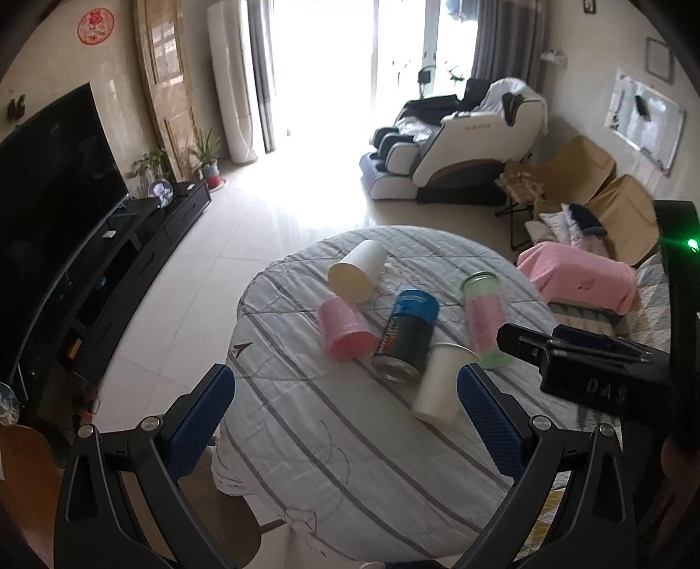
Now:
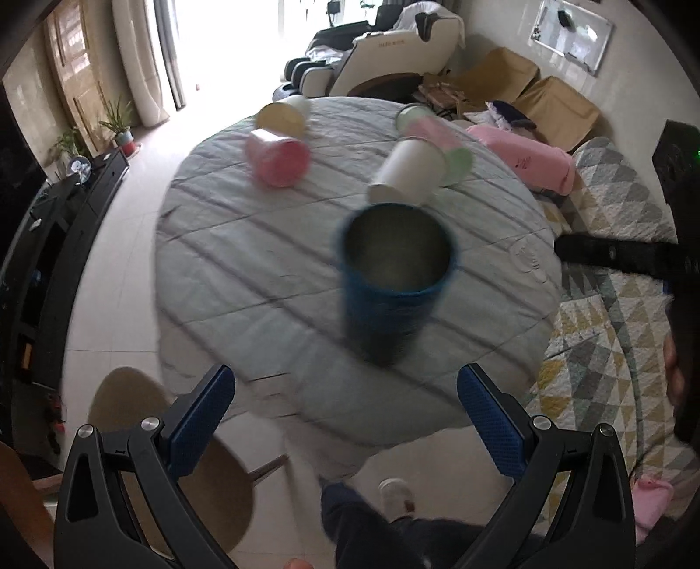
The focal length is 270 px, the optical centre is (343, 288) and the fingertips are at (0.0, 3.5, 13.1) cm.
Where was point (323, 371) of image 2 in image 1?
[337, 516]
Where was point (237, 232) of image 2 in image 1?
[297, 393]
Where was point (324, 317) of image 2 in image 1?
[349, 481]
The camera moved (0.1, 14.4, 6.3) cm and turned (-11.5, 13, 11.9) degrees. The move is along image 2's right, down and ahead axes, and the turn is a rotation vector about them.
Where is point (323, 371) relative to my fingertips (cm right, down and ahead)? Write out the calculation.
Match in image 1: (337, 516)
Lens distortion: too large to triangulate
Estimated depth ≈ 20.4 cm
Right of the camera ≈ -1.6 cm
Down from the camera ≈ 6.5 cm
From the fingertips = (right, down, depth) − fingertips = (-1.6, 6.5, 20.4) − (0.0, 3.5, 13.1) = (-1.6, 3.0, 7.3) cm
Would the fingertips close on that exact spot? no
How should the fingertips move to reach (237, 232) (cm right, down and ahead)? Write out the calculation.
Match in image 1: (297, 393)
Lens distortion: too large to triangulate
Estimated depth ≈ 26.1 cm
Right of the camera ≈ -11.1 cm
Down from the camera ≈ -5.9 cm
From the fingertips = (right, down, depth) − fingertips = (-11.1, -5.9, 26.1) − (0.0, 3.5, 13.1) = (-11.1, -9.4, 13.0) cm
Would the fingertips close on that exact spot? no
